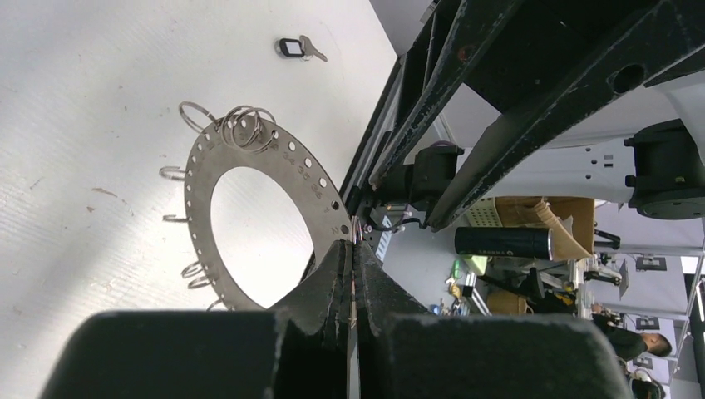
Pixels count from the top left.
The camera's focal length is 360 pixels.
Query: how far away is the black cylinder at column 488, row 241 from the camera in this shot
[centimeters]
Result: 83.4 cm.
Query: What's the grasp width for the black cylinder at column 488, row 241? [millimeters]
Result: 65 mm.
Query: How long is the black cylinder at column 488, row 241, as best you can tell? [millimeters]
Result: 207 mm.
